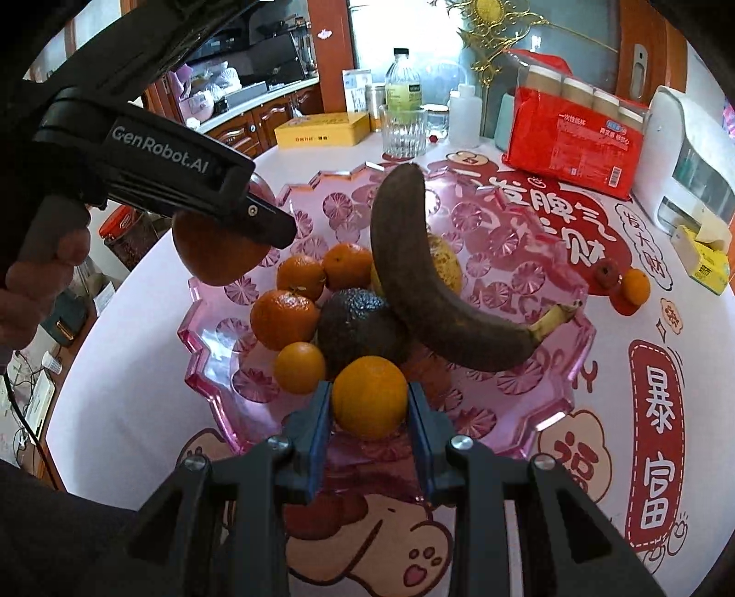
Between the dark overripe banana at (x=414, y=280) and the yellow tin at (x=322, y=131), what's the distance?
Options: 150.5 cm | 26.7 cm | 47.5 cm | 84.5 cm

47.5 cm

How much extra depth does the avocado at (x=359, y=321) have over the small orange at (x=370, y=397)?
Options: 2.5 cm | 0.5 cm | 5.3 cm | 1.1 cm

5.3 cm

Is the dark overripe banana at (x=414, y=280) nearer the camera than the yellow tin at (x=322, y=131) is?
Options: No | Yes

Yes

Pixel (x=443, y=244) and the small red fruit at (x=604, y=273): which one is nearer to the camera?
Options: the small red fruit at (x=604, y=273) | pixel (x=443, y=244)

pixel (x=443, y=244)

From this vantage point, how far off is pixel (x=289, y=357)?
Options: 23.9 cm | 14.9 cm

14.9 cm

